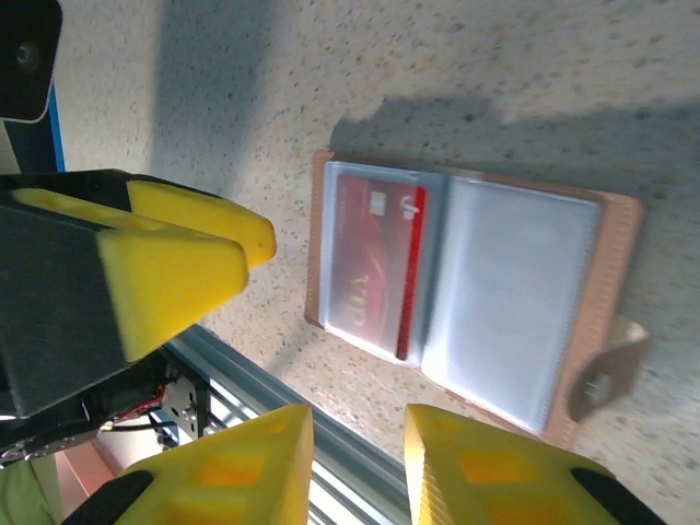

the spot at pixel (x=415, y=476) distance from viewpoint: 3.1 inches
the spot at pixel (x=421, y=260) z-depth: 7.6 inches
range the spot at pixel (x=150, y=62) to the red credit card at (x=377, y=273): 11.3 inches
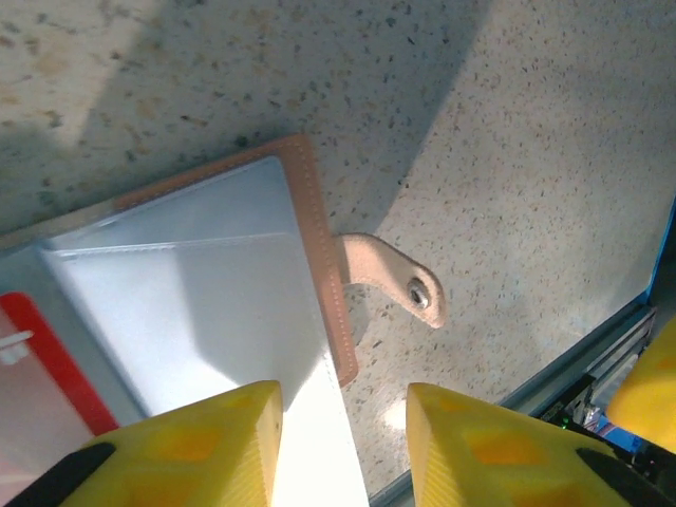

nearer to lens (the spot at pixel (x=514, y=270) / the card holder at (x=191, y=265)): the card holder at (x=191, y=265)
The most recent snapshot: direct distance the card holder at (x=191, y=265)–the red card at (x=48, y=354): 1.5 inches
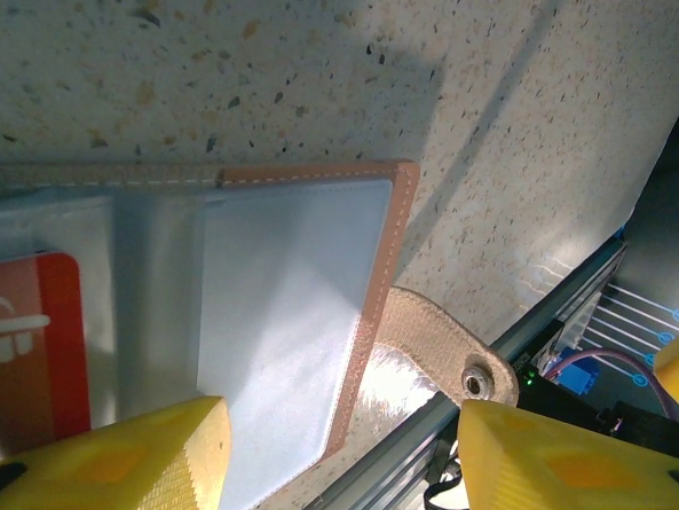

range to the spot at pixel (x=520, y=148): 7.1 inches
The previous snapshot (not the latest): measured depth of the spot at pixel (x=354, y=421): 7.6 inches
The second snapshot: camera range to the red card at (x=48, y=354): 3.6 inches
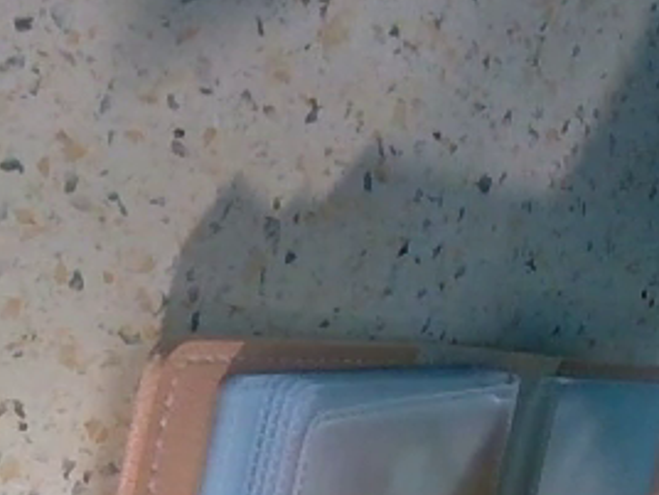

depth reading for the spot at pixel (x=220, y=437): 5.0 inches
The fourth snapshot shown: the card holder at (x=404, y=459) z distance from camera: 6.0 inches
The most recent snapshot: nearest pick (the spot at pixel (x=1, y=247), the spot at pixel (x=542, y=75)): the spot at pixel (x=1, y=247)
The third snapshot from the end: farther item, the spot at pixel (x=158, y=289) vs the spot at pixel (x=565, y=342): the spot at pixel (x=565, y=342)
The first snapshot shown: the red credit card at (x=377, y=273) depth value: 8.3 inches
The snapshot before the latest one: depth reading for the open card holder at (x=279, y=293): 4.0 inches
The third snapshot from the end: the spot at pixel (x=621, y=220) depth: 14.5 inches
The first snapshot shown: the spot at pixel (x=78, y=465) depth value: 26.0 inches
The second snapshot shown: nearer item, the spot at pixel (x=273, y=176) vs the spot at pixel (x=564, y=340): the spot at pixel (x=273, y=176)
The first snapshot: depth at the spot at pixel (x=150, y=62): 13.9 inches
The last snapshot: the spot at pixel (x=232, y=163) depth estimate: 5.2 inches
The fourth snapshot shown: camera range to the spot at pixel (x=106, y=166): 4.7 inches
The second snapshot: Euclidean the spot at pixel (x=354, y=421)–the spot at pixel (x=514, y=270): 5.5 inches
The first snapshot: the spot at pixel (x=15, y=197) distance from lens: 4.3 inches
